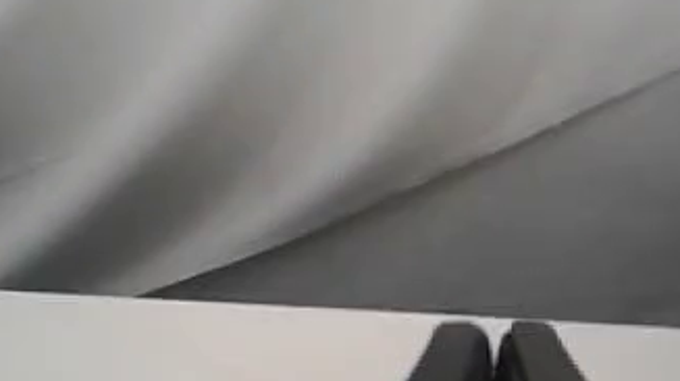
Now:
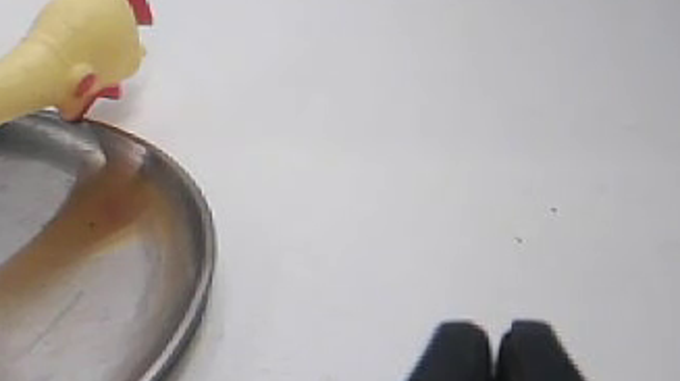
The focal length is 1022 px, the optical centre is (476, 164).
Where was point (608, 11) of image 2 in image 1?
out of view
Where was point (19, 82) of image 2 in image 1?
out of view
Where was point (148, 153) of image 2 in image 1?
out of view
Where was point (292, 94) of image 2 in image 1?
out of view
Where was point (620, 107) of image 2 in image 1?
out of view
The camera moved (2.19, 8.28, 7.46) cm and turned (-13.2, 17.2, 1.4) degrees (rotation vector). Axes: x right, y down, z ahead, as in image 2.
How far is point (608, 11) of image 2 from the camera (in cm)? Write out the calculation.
Match in image 1: out of view, so can't triangulate
Depth by eye ≈ 65.6 cm
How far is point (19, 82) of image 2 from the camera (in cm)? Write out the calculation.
Match in image 1: out of view, so can't triangulate
Depth by eye ≈ 44.1 cm
